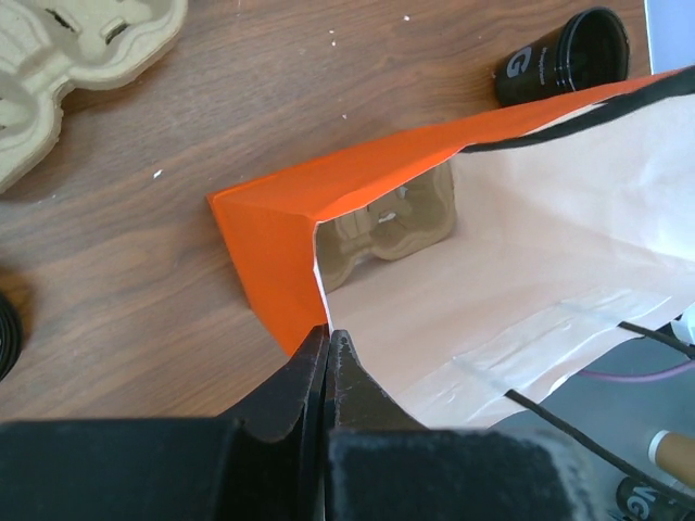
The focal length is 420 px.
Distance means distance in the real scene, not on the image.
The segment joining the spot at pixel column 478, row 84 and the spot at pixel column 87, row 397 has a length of 482 mm.
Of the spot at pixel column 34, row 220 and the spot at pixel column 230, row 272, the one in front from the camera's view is the spot at pixel column 34, row 220.
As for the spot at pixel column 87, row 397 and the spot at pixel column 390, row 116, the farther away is the spot at pixel column 390, row 116.
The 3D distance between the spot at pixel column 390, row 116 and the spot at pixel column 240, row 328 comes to 251 mm.
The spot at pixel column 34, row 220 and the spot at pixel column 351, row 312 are 253 mm apart.
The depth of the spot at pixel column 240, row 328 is 389 mm.
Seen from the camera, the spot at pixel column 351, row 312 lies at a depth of 371 mm.
